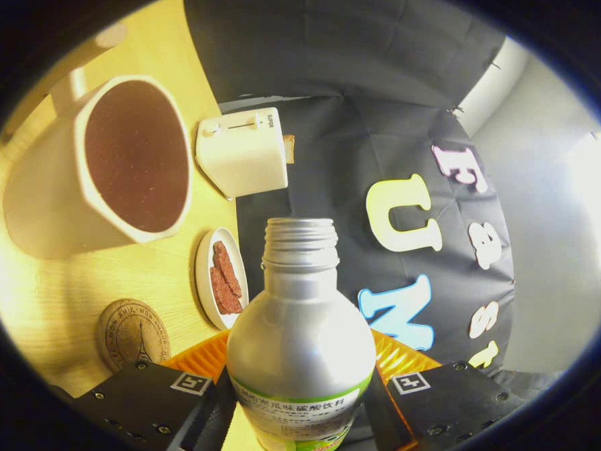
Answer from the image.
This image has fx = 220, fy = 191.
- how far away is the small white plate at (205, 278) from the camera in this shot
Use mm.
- 256 millimetres.
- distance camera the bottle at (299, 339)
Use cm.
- 6.8 centimetres from the camera.
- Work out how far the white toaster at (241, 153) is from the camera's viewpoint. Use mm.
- 342 millimetres, roughly.
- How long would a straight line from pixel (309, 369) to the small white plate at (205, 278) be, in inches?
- It comes to 9.1 inches.
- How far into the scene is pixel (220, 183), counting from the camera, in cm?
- Pixel (220, 183) sits about 40.8 centimetres away.
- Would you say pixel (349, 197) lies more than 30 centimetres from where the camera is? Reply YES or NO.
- YES.
